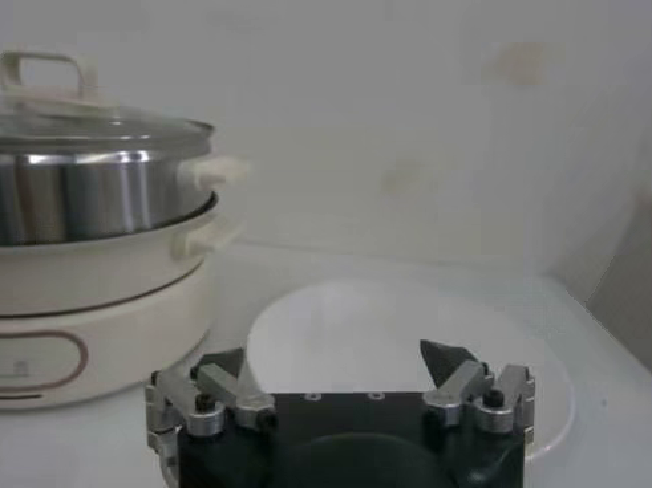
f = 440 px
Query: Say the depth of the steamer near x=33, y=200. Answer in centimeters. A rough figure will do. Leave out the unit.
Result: 29
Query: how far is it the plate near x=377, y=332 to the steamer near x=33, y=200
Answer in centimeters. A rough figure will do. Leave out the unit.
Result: 36
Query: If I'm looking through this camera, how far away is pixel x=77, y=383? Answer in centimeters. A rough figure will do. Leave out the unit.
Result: 35
